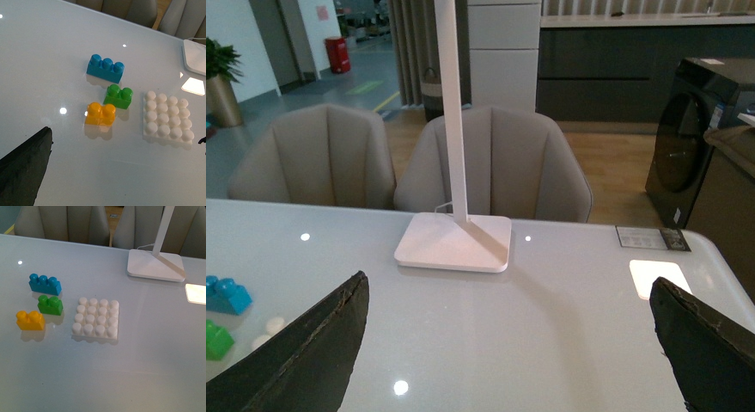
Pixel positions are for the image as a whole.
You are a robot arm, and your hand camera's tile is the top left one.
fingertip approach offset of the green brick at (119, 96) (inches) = 12.3
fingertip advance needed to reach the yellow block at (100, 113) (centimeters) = 25.2
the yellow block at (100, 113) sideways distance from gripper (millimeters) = left by 31
